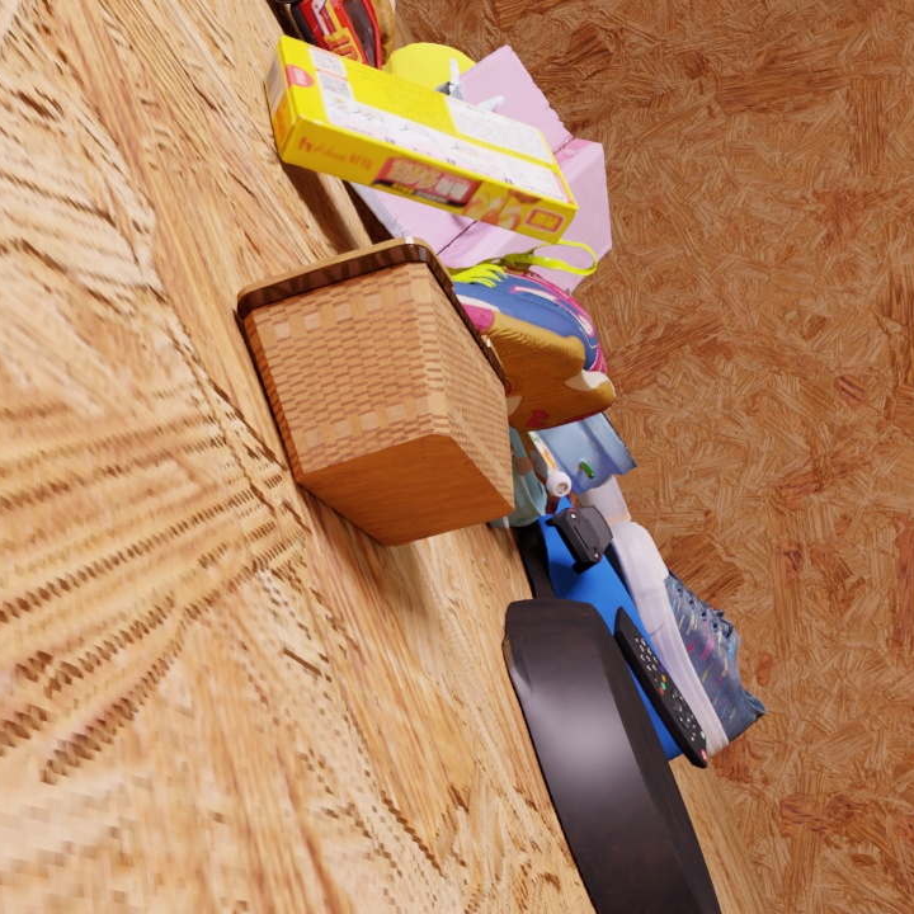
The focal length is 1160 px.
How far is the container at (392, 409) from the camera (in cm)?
38.6
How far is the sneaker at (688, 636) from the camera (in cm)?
97.6
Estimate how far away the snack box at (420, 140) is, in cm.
57.6
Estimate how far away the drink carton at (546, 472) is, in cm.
80.2
